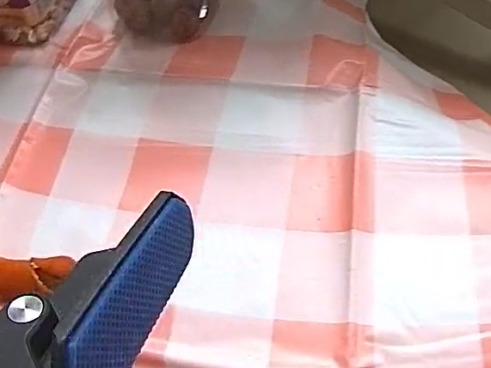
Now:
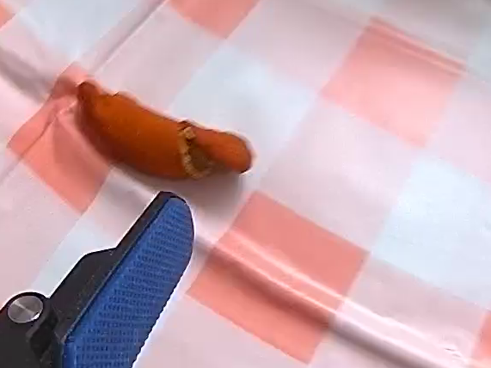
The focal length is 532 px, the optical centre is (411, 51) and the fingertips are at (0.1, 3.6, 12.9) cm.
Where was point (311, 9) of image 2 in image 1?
[98, 149]
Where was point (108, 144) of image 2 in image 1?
out of view
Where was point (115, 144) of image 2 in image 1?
[0, 290]
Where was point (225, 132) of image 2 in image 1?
[56, 256]
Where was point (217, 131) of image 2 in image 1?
[50, 257]
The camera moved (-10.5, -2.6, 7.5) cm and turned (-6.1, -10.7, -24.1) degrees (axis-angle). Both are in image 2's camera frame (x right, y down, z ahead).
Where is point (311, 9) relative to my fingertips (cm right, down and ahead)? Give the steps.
Same point in image 1: (98, 149)
Lens distortion: too large to triangulate
Depth ≈ 28.0 cm
Right of the camera = (x - centre x) · depth / focal length = (311 - 411) · 28.0 / 532 = -5.3 cm
Down from the camera = (y - centre y) · depth / focal length = (9 - 51) · 28.0 / 532 = -2.2 cm
Offset = (right, down, depth) - fingertips = (-5.3, -2.2, 28.0) - (0.1, 3.6, 12.9) = (-5.4, -5.8, 15.1) cm
Would closing now pinch that exact spot? no
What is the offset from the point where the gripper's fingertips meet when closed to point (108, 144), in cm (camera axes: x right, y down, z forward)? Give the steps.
Same point in image 1: out of view, so can't triangulate
Depth ≈ 20.0 cm
Right of the camera ≈ -13.1 cm
Down from the camera ≈ 4.0 cm
Offset = (right, down, depth) - fingertips = (-13.1, 4.0, 20.0) - (0.1, 3.6, 12.9) = (-13.2, 0.4, 7.1) cm
Would closing now pinch that exact spot? no
